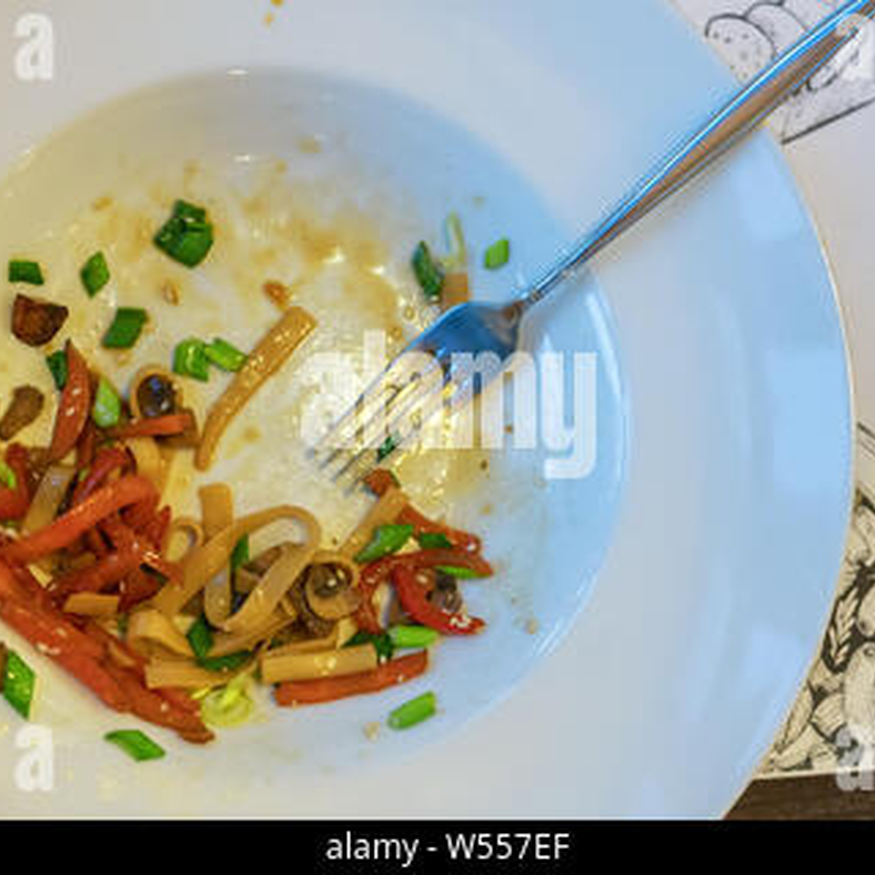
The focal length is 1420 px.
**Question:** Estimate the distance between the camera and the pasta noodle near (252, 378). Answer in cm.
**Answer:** 36.8

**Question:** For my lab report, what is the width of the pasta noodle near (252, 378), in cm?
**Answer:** 0.7

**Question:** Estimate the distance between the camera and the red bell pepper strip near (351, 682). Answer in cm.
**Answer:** 34.5

